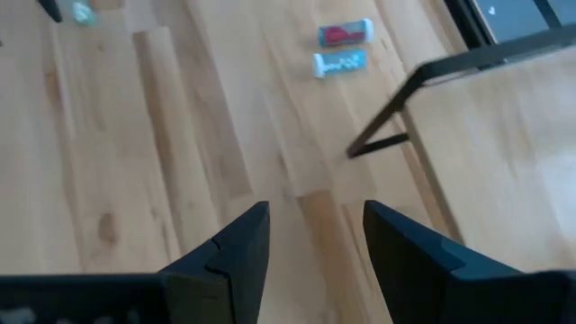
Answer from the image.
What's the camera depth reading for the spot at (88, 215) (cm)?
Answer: About 29.9 cm
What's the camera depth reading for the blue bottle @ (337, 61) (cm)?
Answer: About 35.2 cm
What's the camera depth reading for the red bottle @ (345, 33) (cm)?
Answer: About 35.5 cm
